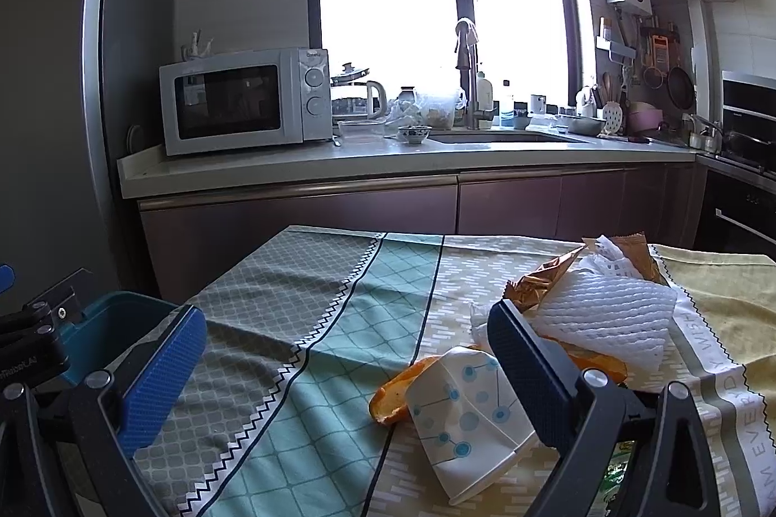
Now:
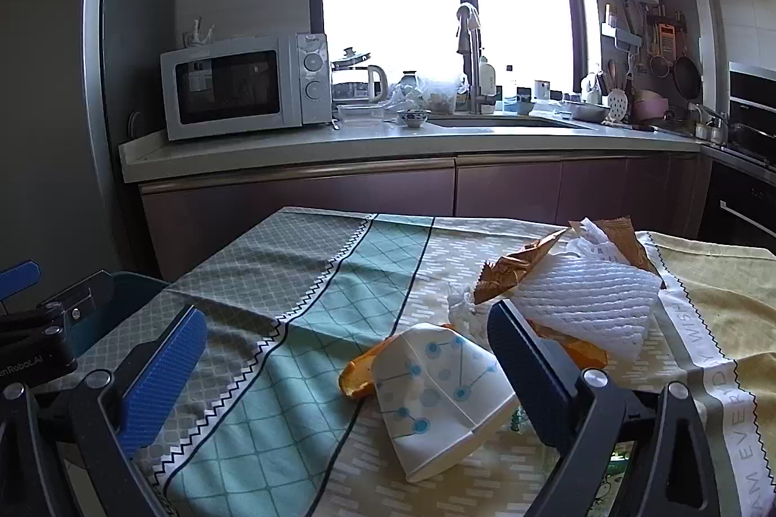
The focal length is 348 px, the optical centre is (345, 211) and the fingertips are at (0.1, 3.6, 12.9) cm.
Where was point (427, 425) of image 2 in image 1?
[469, 448]
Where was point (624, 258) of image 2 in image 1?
[638, 272]
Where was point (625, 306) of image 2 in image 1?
[646, 320]
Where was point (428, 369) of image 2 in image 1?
[466, 392]
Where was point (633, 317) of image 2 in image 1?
[653, 331]
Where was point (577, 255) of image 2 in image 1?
[591, 272]
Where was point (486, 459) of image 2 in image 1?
[521, 476]
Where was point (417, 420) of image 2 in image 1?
[458, 445]
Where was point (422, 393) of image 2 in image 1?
[462, 417]
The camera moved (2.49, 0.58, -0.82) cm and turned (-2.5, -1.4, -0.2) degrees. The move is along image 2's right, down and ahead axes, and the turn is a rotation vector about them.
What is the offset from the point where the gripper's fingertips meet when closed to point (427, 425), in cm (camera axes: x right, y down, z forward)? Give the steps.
In image 1: (469, 448)
Lens distortion: too large to triangulate
Depth ≈ 15.6 cm
Right of the camera ≈ 4.4 cm
Down from the camera ≈ 11.4 cm
From the fingertips = (right, down, depth) - fingertips = (4.4, 11.4, 15.6) - (0.1, 3.6, 12.9) = (4.3, 7.8, 2.7) cm
Between the fingers? no
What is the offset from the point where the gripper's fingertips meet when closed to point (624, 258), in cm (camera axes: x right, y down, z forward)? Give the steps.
In image 1: (638, 272)
Lens distortion: too large to triangulate
Depth ≈ 23.3 cm
Right of the camera ≈ 24.8 cm
Down from the camera ≈ 4.2 cm
From the fingertips = (right, down, depth) - fingertips = (24.8, 4.2, 23.3) - (0.1, 3.6, 12.9) = (24.7, 0.6, 10.4) cm
Between the fingers? no
